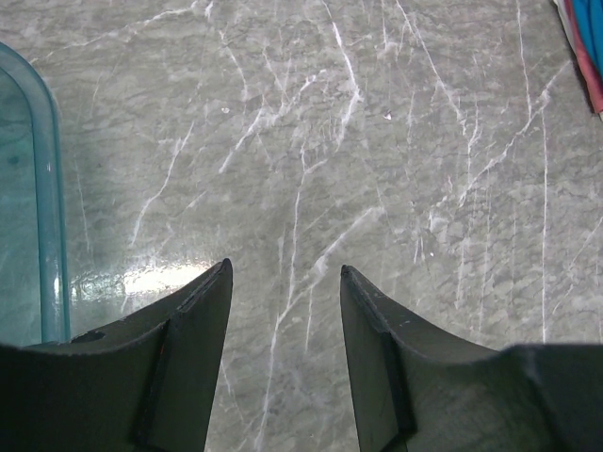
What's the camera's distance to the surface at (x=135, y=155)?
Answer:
About 33.7 cm.
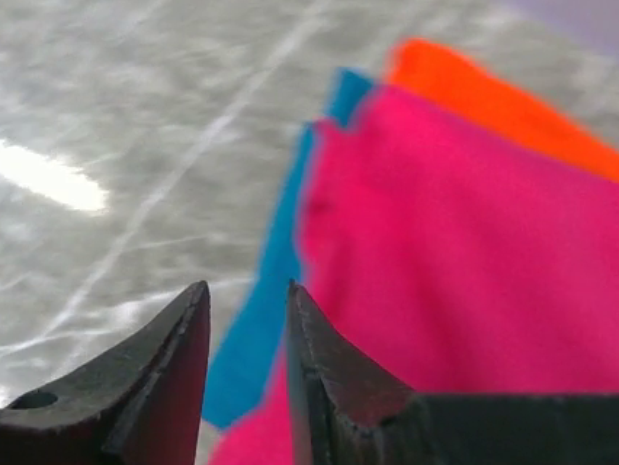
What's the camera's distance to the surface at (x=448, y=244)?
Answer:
About 26.7 cm.
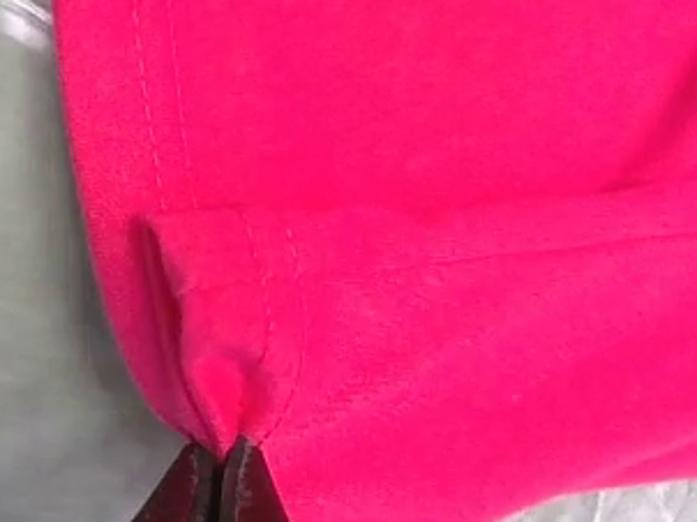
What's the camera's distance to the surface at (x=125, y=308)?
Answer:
About 14.7 cm.
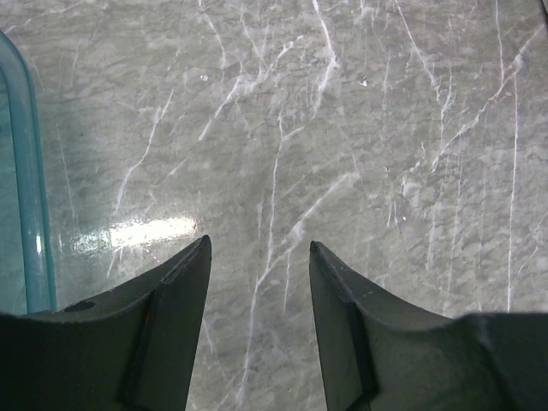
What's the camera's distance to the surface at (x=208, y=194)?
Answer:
About 32.0 cm.
